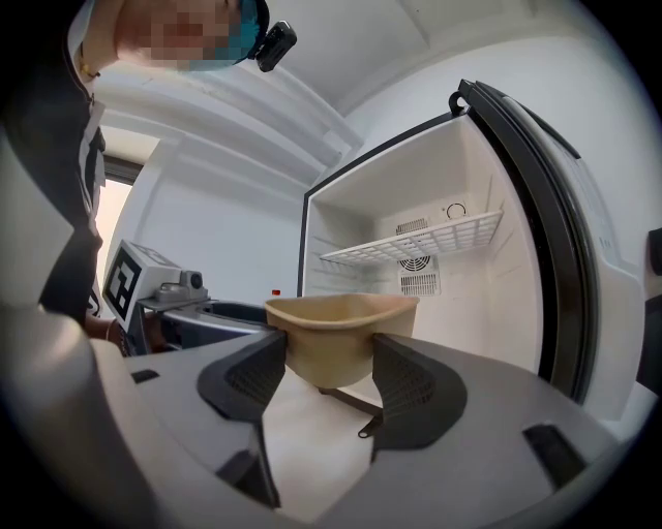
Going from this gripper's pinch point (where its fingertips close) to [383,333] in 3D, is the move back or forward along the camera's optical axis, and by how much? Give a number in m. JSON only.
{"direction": "back", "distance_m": 0.019}

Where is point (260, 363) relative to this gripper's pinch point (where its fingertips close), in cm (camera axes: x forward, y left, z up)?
(-4.2, 2.8, 0.4)

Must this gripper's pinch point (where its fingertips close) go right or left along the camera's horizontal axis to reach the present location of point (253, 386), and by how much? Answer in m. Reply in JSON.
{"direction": "left", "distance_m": 0.030}

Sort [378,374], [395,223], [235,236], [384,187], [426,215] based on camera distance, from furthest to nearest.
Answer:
[235,236] > [395,223] > [426,215] > [384,187] > [378,374]

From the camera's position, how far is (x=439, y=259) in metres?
0.333

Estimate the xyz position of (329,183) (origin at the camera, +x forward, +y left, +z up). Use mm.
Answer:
(346, 5, 187)

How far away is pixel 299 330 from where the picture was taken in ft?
0.287

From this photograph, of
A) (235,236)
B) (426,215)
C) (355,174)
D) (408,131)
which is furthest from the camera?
(235,236)

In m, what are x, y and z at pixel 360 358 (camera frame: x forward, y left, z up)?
(0.090, -0.018, -0.061)

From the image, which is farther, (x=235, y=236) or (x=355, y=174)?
(x=235, y=236)

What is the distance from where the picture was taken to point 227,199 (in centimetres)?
71.9

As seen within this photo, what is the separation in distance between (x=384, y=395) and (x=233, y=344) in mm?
89

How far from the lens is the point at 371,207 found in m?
0.414

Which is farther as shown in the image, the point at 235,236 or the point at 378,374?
the point at 235,236

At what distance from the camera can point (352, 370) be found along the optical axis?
91 millimetres

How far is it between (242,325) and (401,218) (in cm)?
45.1

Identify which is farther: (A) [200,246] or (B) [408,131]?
(A) [200,246]

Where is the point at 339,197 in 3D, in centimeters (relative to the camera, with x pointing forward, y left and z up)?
(38.5, -2.1, 16.7)

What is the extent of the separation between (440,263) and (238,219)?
35.47 inches

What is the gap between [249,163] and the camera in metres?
0.828

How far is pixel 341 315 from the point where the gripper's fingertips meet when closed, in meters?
0.068

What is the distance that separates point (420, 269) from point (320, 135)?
1066mm

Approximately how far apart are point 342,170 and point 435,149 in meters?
0.193

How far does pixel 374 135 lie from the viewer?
73.0 centimetres

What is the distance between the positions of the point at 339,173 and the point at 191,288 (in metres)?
0.344

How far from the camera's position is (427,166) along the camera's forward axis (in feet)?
0.838

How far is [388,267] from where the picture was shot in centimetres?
42.9
